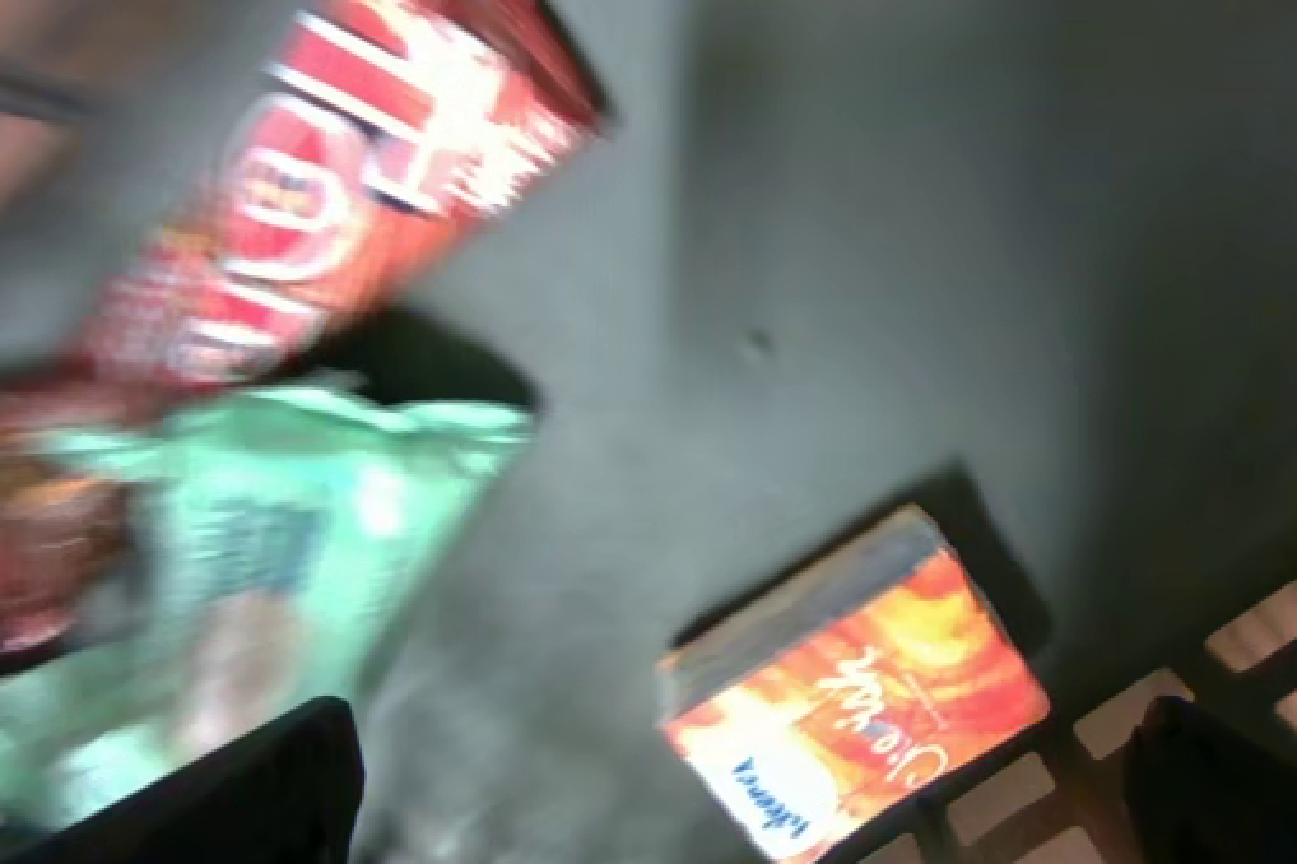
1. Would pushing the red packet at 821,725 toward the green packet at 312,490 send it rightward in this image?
No
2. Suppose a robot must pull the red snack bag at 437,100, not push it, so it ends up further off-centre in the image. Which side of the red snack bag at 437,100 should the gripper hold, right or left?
Left
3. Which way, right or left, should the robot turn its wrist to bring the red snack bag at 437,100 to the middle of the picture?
Left
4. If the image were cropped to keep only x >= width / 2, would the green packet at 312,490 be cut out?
Yes
